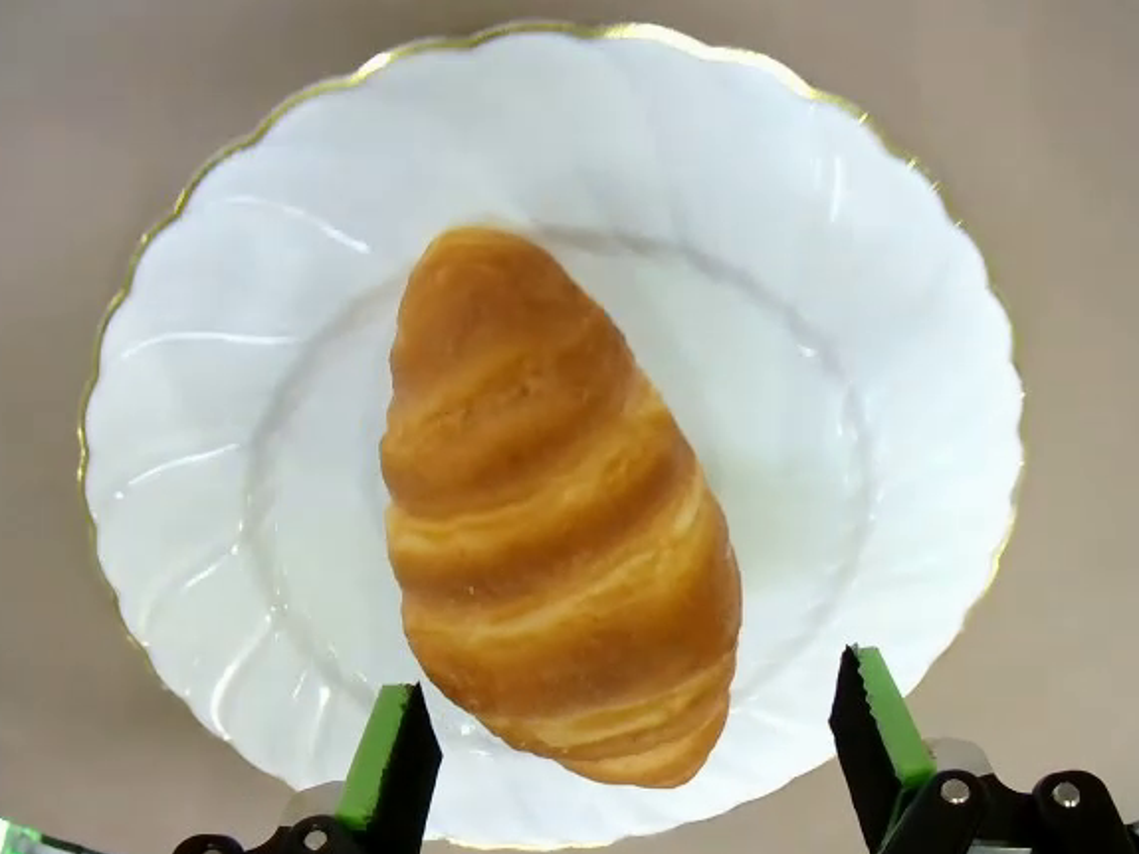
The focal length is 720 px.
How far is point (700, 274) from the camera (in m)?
0.130
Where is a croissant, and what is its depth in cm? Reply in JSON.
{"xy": [561, 553], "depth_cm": 11.9}
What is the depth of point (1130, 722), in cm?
26.0
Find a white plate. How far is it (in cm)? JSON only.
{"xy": [791, 278], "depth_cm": 13.0}
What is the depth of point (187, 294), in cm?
11.7
